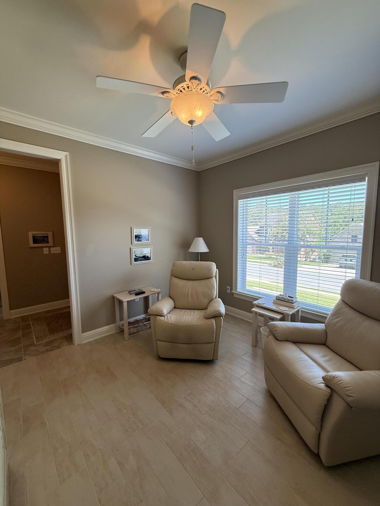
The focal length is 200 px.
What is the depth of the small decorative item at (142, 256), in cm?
327.4
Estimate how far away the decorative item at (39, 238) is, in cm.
383.4
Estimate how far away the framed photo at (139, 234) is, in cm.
324.4
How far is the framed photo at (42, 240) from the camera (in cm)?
383.4
